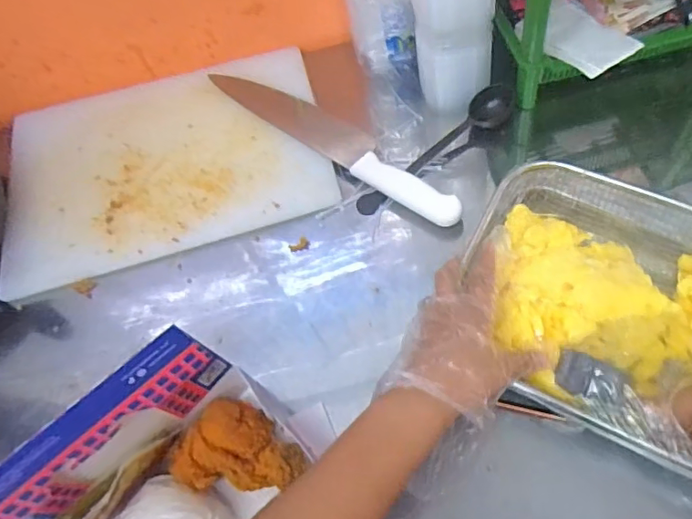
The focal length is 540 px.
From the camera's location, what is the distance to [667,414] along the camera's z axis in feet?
1.202

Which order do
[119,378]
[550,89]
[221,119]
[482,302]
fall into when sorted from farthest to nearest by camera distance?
1. [221,119]
2. [550,89]
3. [482,302]
4. [119,378]

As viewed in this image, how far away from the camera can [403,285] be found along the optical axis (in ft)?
1.750

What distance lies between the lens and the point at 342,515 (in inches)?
12.09

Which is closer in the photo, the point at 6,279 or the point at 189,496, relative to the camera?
the point at 189,496

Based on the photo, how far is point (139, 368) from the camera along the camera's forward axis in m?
0.383

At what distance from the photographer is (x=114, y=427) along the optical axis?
0.398 meters

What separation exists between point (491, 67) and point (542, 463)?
1.352ft

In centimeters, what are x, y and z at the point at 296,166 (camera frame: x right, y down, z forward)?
(-5.0, -10.2, 60.5)

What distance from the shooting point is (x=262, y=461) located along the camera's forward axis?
0.450 metres

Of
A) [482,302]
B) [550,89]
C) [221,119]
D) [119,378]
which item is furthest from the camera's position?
[221,119]

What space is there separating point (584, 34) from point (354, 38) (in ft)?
0.873

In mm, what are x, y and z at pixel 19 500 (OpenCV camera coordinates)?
(-193, 145, 380)

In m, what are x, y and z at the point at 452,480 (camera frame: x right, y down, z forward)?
(0.090, 0.181, 0.448)

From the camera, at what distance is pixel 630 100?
2.155ft

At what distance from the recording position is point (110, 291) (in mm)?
583

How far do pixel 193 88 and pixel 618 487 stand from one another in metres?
0.619

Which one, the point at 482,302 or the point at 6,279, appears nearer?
the point at 482,302

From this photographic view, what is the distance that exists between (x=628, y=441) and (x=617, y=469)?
0.058 m

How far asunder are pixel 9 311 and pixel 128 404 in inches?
11.19

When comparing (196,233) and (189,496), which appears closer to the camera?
(189,496)

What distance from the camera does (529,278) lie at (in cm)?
46.4

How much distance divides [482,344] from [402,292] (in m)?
0.156
